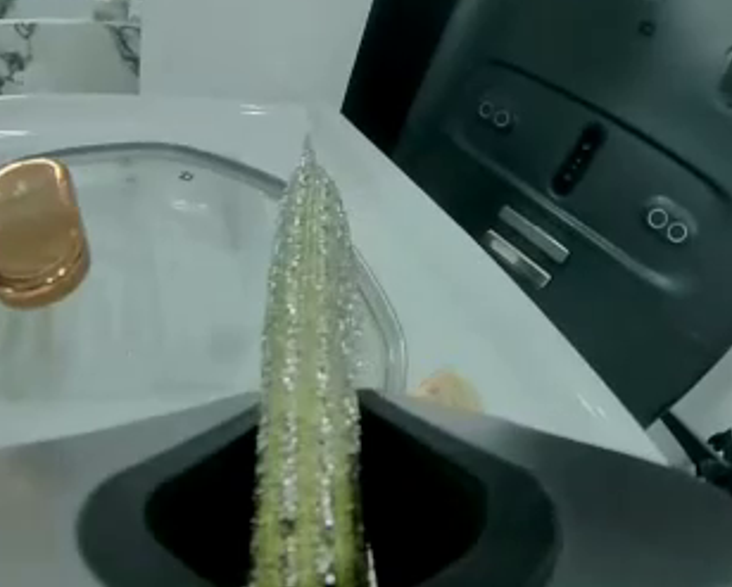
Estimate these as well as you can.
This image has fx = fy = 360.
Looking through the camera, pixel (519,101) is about 38 cm away.
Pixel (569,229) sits 39 cm from the camera.
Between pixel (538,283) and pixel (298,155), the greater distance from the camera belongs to pixel (538,283).
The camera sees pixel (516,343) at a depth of 20 cm.
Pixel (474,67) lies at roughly 41 cm from the camera.
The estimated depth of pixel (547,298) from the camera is 44 cm.
